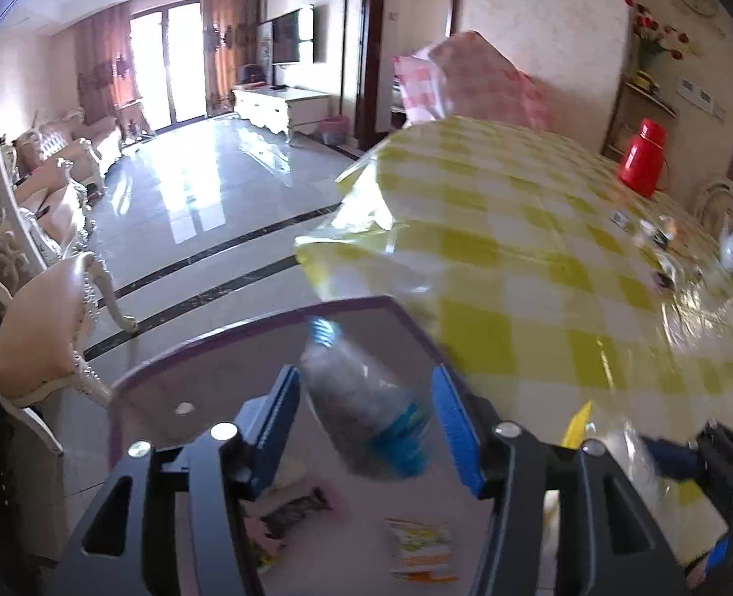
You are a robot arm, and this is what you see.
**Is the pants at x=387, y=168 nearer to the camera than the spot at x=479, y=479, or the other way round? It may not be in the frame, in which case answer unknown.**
unknown

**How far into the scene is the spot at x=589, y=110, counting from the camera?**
0.96 m

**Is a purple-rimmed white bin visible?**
yes

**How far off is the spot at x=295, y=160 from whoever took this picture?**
2.45 m

